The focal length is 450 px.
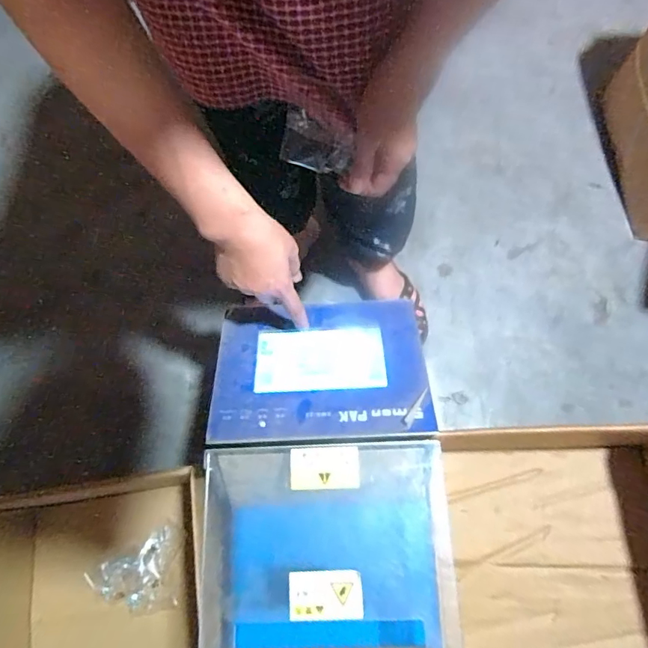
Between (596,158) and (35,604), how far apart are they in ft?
4.65

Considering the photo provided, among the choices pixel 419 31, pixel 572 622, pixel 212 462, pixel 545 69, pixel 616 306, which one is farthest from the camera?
pixel 545 69

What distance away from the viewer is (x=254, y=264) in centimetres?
45.2

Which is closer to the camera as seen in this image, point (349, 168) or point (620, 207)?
point (349, 168)

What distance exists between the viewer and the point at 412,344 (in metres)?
0.55

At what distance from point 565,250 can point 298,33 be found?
767 millimetres

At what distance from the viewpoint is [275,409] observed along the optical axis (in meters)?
0.51

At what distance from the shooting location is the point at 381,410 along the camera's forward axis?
49.5 centimetres

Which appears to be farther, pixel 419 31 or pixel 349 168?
pixel 349 168

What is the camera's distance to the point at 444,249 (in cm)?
97.0

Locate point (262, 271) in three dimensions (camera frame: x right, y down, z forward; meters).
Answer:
(-0.064, -0.054, 0.460)

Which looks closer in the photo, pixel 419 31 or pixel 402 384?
pixel 419 31

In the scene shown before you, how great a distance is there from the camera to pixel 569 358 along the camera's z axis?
0.88 metres

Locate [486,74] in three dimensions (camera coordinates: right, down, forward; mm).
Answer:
(401, -618, 1106)

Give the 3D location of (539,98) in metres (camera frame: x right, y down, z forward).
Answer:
(0.531, -0.555, 1.100)

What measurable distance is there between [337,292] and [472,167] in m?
0.45

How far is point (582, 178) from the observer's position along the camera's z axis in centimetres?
100.0

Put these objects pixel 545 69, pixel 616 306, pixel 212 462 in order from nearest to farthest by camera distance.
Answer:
pixel 212 462 → pixel 616 306 → pixel 545 69

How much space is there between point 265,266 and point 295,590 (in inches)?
12.56

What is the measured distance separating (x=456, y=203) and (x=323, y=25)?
0.66 metres

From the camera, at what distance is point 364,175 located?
48.9 centimetres

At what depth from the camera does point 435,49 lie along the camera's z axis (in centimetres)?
41.4

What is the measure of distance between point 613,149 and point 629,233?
0.712 ft
